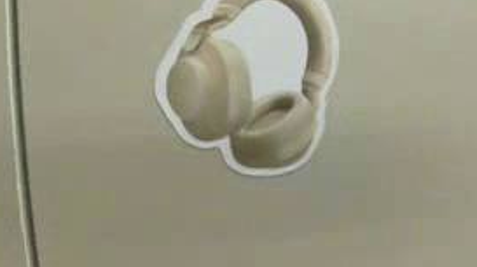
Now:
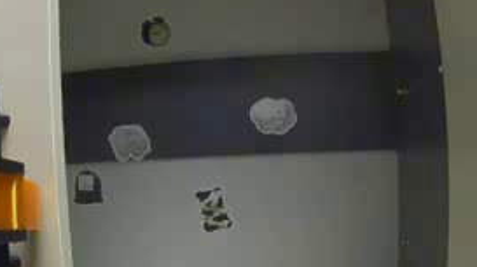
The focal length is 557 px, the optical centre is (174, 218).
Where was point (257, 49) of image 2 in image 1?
hidden
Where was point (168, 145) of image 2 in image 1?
hidden
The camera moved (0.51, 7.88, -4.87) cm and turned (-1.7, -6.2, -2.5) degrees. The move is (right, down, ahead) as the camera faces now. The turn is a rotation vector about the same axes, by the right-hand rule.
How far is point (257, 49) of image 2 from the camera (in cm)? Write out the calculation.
In image 1: hidden, so can't triangulate
Estimated depth ≈ 56.5 cm
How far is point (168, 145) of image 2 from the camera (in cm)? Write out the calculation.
In image 1: hidden, so can't triangulate
Estimated depth ≈ 59.8 cm
